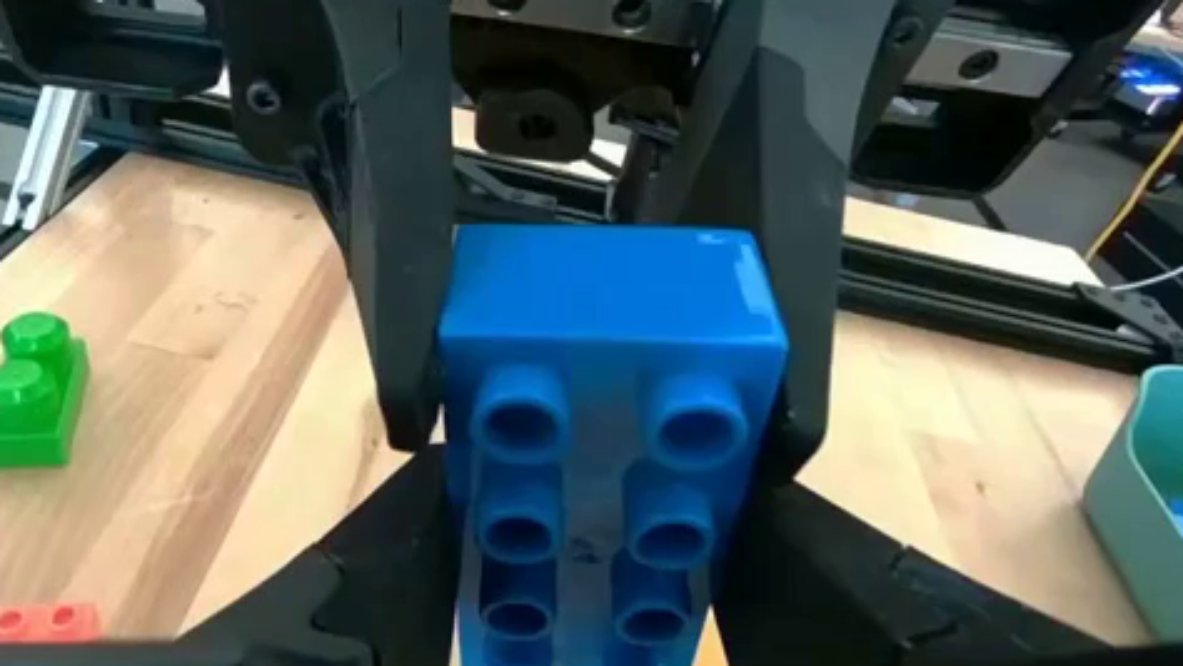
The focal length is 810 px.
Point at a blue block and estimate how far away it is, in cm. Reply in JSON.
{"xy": [610, 333], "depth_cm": 7.7}
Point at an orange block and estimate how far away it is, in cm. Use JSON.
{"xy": [56, 622], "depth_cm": 25.8}
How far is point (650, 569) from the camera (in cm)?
9.4
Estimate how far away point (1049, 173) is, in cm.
319.7
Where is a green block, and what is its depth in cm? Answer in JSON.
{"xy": [33, 387], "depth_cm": 31.0}
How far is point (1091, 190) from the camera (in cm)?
312.1
